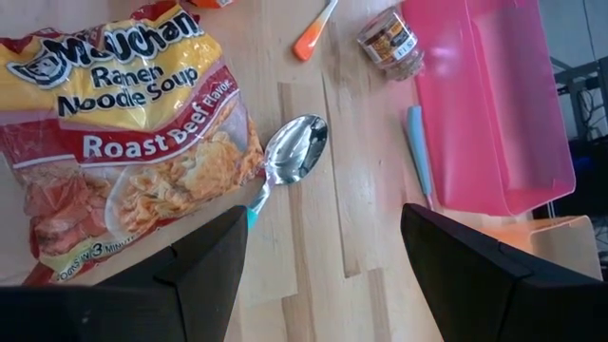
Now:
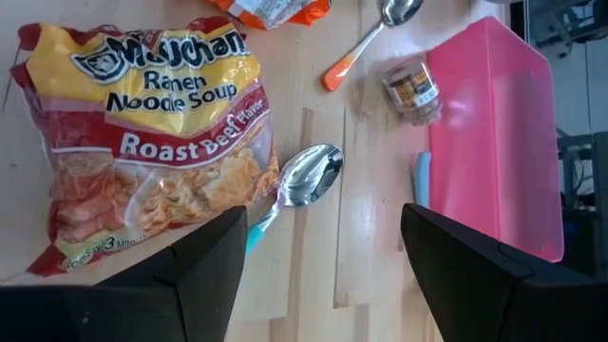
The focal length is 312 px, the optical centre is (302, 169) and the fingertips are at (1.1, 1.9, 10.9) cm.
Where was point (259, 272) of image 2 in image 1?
[261, 255]
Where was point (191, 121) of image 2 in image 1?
[154, 113]
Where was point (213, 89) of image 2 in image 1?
[171, 77]
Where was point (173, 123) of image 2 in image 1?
[134, 117]
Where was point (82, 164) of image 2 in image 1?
[47, 175]
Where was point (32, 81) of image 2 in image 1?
out of view
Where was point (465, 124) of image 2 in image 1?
[451, 70]
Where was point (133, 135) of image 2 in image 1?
[94, 137]
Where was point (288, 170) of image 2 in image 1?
[271, 148]
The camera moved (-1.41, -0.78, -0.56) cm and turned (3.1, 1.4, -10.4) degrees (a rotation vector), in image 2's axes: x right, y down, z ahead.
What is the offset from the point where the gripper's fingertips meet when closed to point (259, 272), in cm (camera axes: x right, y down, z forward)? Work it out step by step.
Same point in image 1: (261, 255)
Lens distortion: small
Without the rotation = (261, 255) rotated by (-3.1, -1.4, 10.4) degrees = (236, 264)
Parallax in x = 236 - 259 = -23 px
Pixels from centre = 236 - 302 = -66 px
Depth = (focal length * move right - pixels from centre * move ahead) / parallax = (312 * (-1.41) - (-66) * (-0.56)) / (-23) = (-439.92 - 36.96) / (-23) = -476.88 / (-23) = 20.7 cm
Right of the camera = (x - centre x) * depth / focal length = (259 - 302) * 20.7 / 312 = -2.9 cm
Down from the camera = (y - centre y) * depth / focal length = (272 - 169) * 20.7 / 312 = 6.8 cm
From the fingertips = (right, down, depth) - fingertips = (-2.9, 6.8, 20.7) - (1.1, 1.9, 10.9) = (-4.0, 4.9, 9.8) cm
Would closing now pinch that exact spot? no
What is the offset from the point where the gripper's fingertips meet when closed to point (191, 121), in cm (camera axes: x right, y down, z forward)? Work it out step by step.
Same point in image 1: (154, 113)
Lens distortion: small
Without the rotation = (154, 113) rotated by (-3.1, -1.4, 10.4) degrees = (157, 103)
Parallax in x = 157 - 191 = -34 px
Pixels from centre = 157 - 302 = -145 px
Depth = (focal length * move right - pixels from centre * move ahead) / parallax = (312 * (-1.41) - (-145) * (-0.56)) / (-34) = (-439.92 - 81.2) / (-34) = -521.12 / (-34) = 15.3 cm
Right of the camera = (x - centre x) * depth / focal length = (191 - 302) * 15.3 / 312 = -5.4 cm
Down from the camera = (y - centre y) * depth / focal length = (121 - 169) * 15.3 / 312 = -2.4 cm
From the fingertips = (right, down, depth) - fingertips = (-5.4, -2.4, 15.3) - (1.1, 1.9, 10.9) = (-6.5, -4.3, 4.4) cm
Would closing now pinch that exact spot? no
